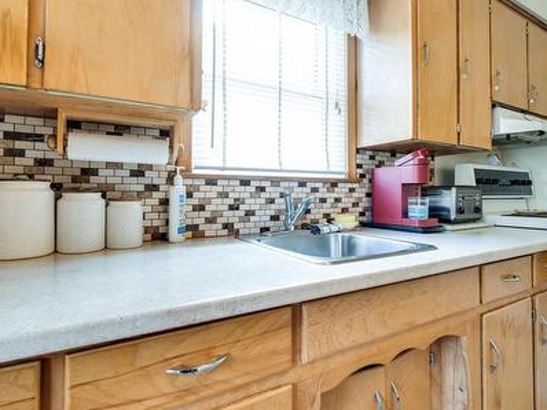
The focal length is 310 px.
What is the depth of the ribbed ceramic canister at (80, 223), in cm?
93.5
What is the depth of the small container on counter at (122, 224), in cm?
101.9
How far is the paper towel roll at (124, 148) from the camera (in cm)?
96.4
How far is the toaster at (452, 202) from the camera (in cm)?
160.1
